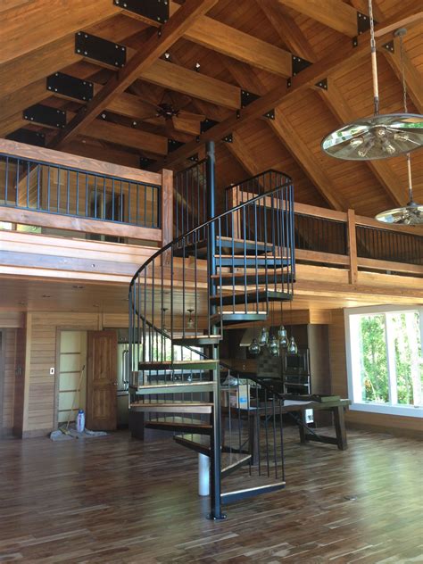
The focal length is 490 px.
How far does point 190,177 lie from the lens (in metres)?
11.6

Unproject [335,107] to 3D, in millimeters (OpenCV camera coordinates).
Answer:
(1956, -2741, 7742)

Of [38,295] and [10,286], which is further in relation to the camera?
[38,295]

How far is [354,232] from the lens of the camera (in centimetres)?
775

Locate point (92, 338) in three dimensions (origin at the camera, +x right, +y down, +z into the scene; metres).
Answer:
(-2.40, 1.14, 9.92)

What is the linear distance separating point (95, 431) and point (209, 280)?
606 cm

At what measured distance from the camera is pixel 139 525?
180 inches

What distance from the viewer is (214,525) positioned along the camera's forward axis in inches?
179

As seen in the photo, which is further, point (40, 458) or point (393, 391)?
point (393, 391)

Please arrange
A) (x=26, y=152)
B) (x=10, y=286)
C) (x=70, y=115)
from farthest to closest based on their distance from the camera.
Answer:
(x=70, y=115), (x=10, y=286), (x=26, y=152)

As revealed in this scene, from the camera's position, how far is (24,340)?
9.38 metres

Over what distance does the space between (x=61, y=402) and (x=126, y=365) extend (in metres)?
1.57

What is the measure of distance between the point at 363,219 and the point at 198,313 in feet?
14.1

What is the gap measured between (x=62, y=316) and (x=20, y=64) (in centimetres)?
517

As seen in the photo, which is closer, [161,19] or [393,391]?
[161,19]

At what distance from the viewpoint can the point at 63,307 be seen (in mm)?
8789

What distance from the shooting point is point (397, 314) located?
9.48 metres

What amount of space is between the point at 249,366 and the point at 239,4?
7672 millimetres

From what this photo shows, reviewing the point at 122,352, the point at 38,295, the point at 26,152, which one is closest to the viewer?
the point at 26,152

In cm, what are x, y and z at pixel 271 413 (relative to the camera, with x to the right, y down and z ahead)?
(87, 191, 714)

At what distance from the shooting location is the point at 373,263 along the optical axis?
26.3 ft

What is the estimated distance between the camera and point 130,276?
5348 mm

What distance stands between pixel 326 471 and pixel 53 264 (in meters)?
4.37
